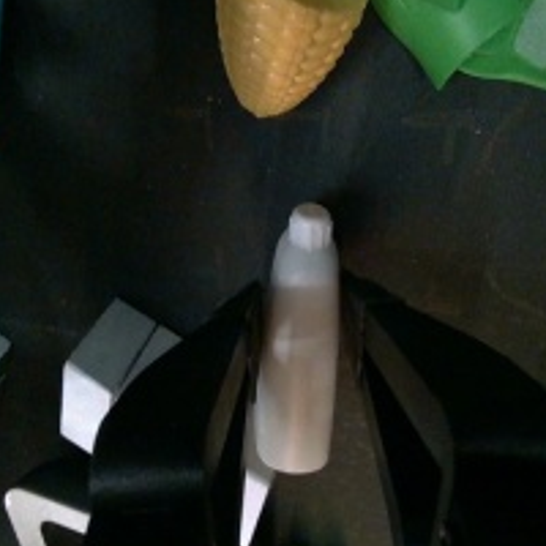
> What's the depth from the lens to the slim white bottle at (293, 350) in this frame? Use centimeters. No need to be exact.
13 centimeters
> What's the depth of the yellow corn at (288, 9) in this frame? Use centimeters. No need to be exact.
10 centimeters
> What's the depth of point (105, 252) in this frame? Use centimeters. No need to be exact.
20 centimeters
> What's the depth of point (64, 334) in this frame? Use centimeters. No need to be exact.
23 centimeters
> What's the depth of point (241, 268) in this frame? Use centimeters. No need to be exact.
18 centimeters
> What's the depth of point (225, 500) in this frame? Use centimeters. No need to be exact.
11 centimeters
